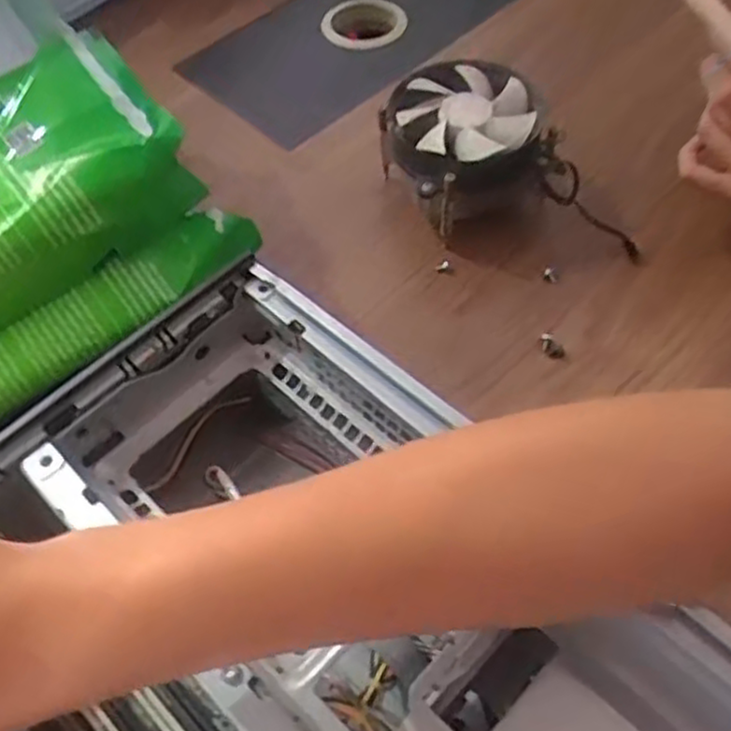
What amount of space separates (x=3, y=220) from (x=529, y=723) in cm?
31.9

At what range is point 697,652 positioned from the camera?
0.255 m

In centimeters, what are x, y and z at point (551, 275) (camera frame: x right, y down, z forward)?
(11.6, -5.6, 46.1)

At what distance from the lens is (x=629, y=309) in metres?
0.458

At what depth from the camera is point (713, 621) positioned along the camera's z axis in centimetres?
25.4

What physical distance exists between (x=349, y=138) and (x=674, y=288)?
24.2cm

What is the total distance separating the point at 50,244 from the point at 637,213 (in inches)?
17.22

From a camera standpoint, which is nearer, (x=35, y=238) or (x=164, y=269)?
(x=35, y=238)

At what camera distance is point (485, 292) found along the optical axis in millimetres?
462

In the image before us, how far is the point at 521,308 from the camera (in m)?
0.458

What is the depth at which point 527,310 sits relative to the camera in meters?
0.457

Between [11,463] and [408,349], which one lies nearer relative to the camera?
[11,463]

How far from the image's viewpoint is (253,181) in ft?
1.714

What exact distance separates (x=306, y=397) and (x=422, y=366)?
0.112 metres

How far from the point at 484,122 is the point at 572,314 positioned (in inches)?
5.07

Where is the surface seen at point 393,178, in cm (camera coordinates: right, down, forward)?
(1.9, -12.9, 51.3)

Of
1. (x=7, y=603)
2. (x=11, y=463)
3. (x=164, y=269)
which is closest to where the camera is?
(x=7, y=603)

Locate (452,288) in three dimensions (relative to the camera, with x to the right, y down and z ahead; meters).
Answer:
(0.054, -0.048, 0.462)

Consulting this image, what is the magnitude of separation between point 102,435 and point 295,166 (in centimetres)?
27.2

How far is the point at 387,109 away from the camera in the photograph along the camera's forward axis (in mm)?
472

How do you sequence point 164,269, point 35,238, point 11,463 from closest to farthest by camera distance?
point 11,463 → point 35,238 → point 164,269

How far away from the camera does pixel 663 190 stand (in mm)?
580

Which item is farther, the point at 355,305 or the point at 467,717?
the point at 355,305
